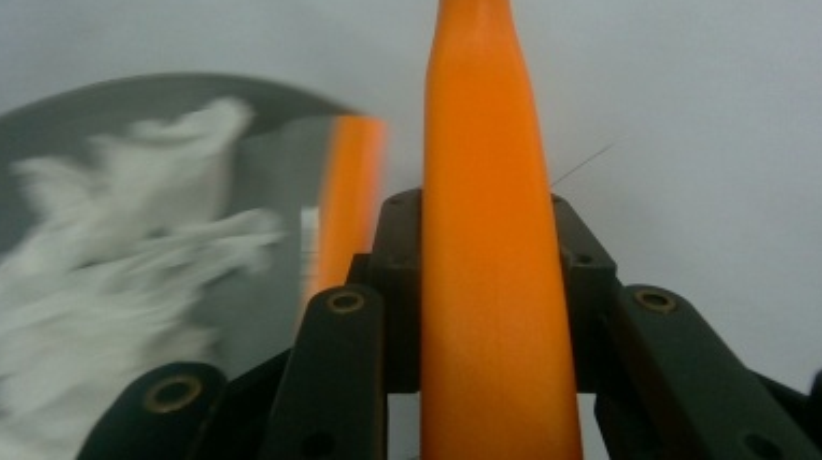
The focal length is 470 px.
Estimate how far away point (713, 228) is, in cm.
15.0
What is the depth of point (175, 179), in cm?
16.7
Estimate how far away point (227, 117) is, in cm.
17.8
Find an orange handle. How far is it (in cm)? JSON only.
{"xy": [498, 387], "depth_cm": 6.7}
